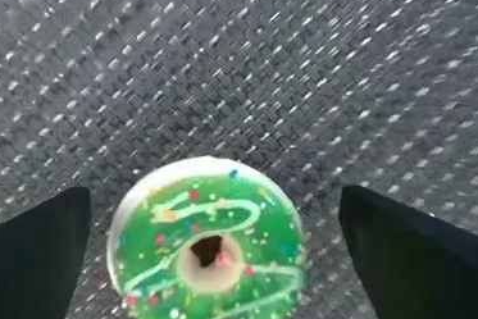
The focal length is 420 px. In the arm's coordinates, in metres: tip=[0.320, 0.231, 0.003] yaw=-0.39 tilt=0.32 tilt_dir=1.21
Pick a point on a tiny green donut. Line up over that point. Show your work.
Tiny green donut: pixel (205, 238)
Where the gripper would land: (219, 207)
Gap right in the picture ≈ -0.003 m
Gap up in the picture ≈ -0.005 m
Picture right, in the arm's axes = (cos(yaw), sin(yaw)) = (cos(-0.39), sin(-0.39)) = (0.925, -0.380)
Picture up, in the arm's axes = (-sin(yaw), cos(yaw)) = (0.380, 0.925)
Move = gap right × picture right + gap up × picture up = -0.003 × (0.925, -0.380) + (-0.005) × (0.380, 0.925) = (-0.005, -0.003) m
New position = tip + move = (0.320, 0.231) + (-0.005, -0.003) = (0.315, 0.228) m
Length of the move = √((-0.005)² + (-0.003)²) = 0.006 m
Lined up to begin with (within 0.02 m)? 0.006 < 0.02, so yes
